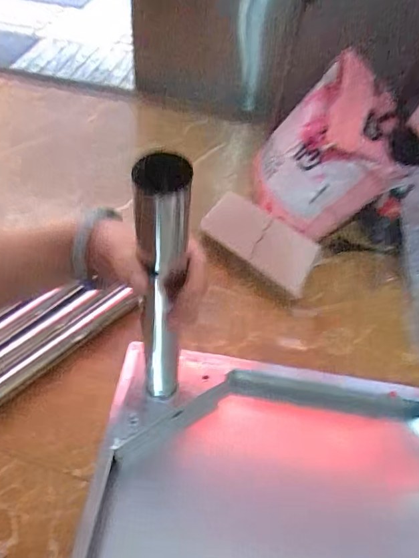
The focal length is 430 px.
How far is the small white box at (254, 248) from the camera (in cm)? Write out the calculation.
Opposite edges: (212, 206), (308, 275)
Real size ≈ 17.1 cm
Size in the image = sqrt((308 - 212)^2 + (275 - 206)^2) = 118 px
Distance from the camera = focal length * real size / size in the image = 430 * 17.1 / 118 = 62.3 cm
